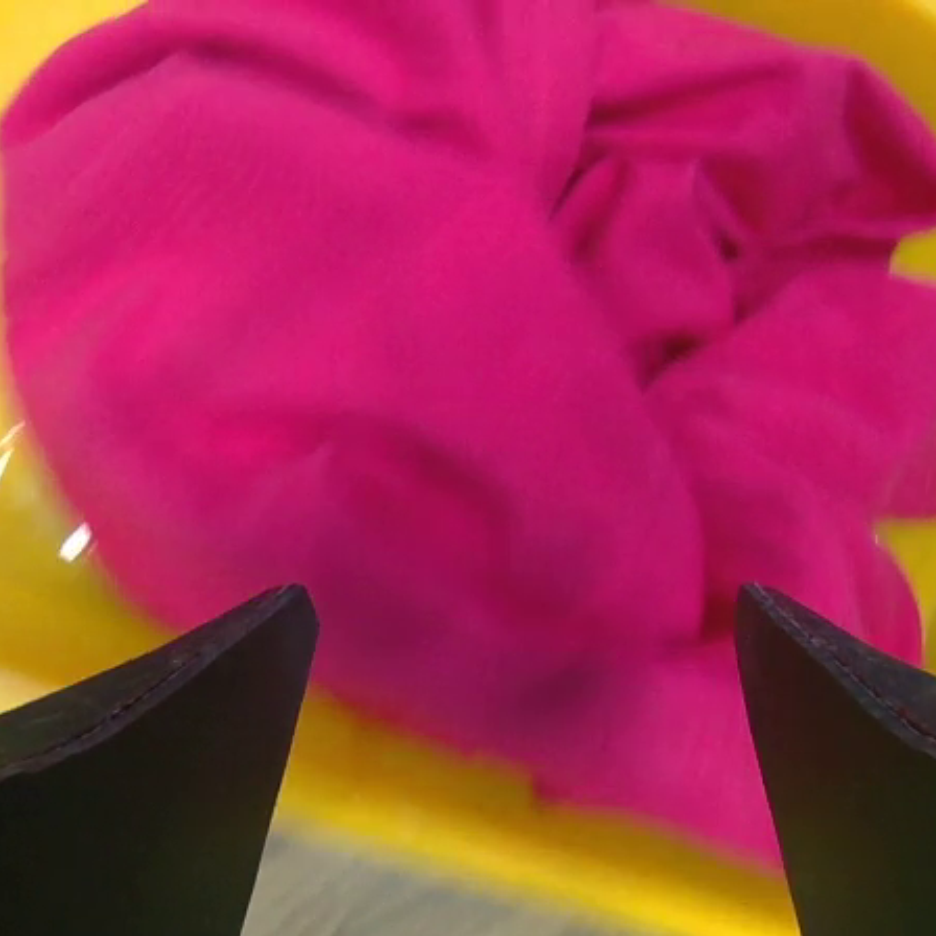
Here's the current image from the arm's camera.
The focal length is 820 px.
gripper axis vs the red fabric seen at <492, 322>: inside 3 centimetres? Yes
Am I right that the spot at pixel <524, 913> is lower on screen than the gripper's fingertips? Yes
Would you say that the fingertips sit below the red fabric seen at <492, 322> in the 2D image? Yes
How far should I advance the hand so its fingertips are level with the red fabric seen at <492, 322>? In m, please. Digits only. 0.061
